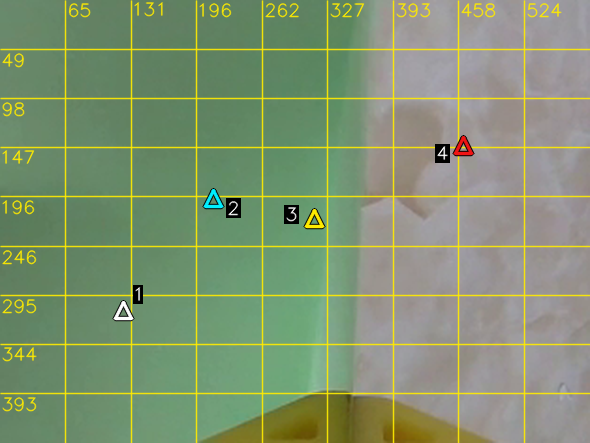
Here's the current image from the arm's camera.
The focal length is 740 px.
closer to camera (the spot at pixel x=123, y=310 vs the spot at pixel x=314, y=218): the spot at pixel x=123, y=310
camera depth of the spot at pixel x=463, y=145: 7.6in
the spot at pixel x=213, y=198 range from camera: 5.6in
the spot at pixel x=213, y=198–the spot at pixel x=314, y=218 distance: 1.1in
